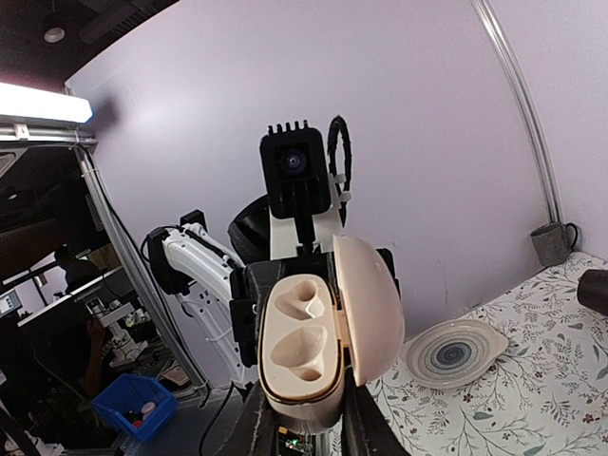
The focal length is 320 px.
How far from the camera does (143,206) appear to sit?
0.693 meters

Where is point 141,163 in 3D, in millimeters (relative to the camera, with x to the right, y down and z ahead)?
(-378, -144, 674)

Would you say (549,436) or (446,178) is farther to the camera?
(446,178)

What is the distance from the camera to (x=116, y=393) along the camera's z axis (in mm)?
757

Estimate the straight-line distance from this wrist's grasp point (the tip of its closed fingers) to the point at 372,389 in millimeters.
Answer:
558

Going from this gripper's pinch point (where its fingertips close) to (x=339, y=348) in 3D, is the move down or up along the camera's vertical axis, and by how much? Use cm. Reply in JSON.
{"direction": "up", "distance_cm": 2.2}

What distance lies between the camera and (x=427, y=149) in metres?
0.660

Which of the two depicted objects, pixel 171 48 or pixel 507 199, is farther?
pixel 507 199

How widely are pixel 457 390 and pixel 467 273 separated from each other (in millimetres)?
330

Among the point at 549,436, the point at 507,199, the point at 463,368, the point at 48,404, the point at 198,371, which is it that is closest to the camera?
the point at 549,436

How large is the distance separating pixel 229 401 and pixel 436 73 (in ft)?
2.960

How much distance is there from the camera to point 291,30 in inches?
24.09

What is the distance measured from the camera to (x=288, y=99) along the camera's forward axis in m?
0.643

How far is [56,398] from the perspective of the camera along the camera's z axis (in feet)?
6.064

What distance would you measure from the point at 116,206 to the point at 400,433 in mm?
764

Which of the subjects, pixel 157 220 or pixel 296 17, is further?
pixel 157 220

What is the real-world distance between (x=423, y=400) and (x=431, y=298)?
0.963 feet

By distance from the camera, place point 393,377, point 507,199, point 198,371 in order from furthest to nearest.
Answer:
point 198,371, point 507,199, point 393,377

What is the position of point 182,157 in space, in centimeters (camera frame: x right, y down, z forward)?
(-27.0, -15.3, 67.0)

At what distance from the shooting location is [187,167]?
0.674 meters

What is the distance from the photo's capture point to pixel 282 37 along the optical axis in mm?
616

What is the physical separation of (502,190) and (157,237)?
0.729 m

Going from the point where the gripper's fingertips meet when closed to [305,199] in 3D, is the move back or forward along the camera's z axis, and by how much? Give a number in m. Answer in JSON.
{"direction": "forward", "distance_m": 0.089}

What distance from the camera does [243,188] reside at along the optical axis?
682 millimetres

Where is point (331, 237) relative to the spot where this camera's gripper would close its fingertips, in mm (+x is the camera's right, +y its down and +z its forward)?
(14, -46, 101)

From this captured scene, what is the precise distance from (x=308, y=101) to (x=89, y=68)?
0.567 m

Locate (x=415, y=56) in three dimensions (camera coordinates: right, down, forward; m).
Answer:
(0.242, -0.373, 0.618)
